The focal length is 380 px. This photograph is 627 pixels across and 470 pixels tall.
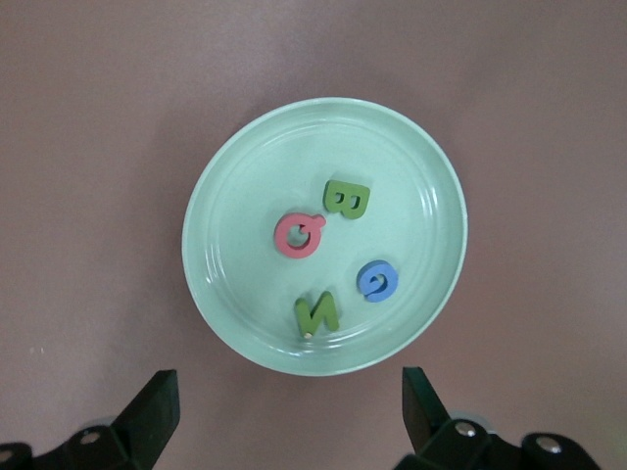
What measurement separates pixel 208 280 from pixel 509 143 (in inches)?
9.62

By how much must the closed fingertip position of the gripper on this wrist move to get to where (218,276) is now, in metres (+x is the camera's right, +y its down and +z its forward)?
(-0.057, -0.032, 0.103)

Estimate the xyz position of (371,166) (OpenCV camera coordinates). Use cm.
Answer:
(4.0, -5.0, 27.0)

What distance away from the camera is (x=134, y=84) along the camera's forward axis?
9.20 inches

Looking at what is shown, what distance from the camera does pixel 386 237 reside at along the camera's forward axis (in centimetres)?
28.8

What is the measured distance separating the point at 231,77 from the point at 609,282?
36.5 centimetres

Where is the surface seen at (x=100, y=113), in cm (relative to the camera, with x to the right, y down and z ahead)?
(-13.5, -7.7, 23.5)

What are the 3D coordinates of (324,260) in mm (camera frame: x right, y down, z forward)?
(7, 18, 286)

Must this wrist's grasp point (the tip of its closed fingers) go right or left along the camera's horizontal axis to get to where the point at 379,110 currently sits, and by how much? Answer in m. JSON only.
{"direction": "right", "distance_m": 0.051}

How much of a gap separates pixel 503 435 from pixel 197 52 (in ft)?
1.418

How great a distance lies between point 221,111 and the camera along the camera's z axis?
247 mm

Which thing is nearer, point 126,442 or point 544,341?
point 126,442

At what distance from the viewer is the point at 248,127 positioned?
22.6 cm

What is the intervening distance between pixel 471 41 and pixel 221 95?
174 mm

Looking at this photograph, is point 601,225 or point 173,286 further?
point 601,225

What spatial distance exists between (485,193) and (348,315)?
5.66 inches

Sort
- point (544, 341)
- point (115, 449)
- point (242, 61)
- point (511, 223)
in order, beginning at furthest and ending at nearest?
1. point (544, 341)
2. point (511, 223)
3. point (242, 61)
4. point (115, 449)

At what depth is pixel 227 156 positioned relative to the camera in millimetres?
235

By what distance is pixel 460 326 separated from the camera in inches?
12.91

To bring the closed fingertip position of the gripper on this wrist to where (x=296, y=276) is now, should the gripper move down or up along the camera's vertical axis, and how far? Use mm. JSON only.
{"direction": "up", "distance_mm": 30}

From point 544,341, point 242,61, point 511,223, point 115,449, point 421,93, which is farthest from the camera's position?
point 544,341

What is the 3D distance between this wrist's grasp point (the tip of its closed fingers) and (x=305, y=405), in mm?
184

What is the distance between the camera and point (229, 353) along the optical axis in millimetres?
300

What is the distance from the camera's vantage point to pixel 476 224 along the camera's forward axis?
30.1 centimetres

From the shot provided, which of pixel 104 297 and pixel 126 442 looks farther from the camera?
pixel 104 297

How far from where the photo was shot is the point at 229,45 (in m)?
0.236

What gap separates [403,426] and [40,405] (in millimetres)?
302
